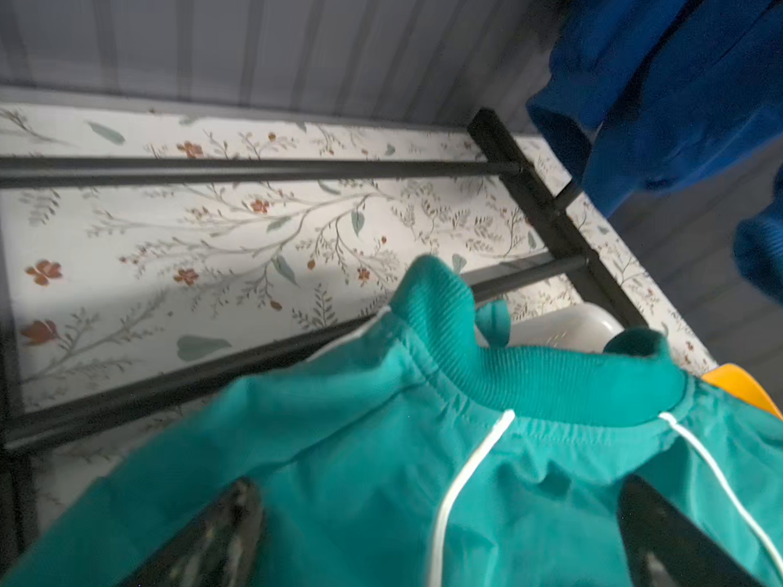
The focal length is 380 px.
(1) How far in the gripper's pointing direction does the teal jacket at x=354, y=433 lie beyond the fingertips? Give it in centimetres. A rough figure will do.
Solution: Roughly 3 centimetres.
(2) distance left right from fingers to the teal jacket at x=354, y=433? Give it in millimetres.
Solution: 27 millimetres left to line up with the teal jacket at x=354, y=433.
